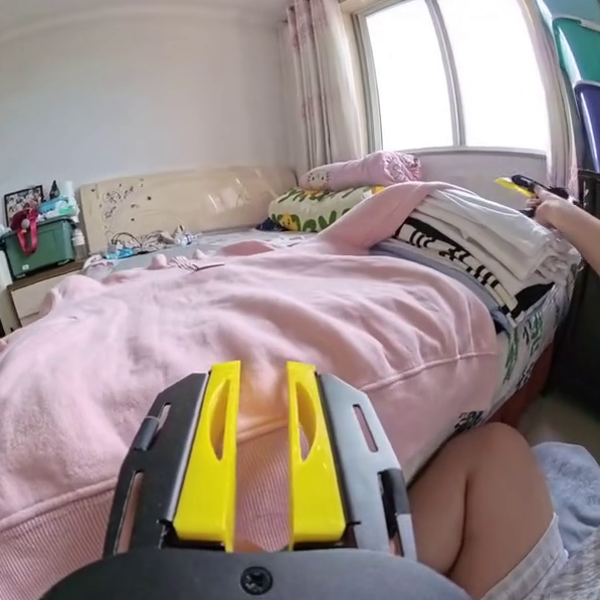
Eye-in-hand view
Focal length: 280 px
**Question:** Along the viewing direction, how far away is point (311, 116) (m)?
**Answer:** 3.21

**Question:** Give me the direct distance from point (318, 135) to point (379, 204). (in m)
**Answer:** 2.87

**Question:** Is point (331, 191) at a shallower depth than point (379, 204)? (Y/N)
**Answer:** N

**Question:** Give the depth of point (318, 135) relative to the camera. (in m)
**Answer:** 3.21

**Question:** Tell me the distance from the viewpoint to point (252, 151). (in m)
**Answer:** 3.50

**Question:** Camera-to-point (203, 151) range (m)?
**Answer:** 3.16

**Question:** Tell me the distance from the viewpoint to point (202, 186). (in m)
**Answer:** 3.21

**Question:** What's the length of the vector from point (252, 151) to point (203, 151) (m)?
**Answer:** 0.65

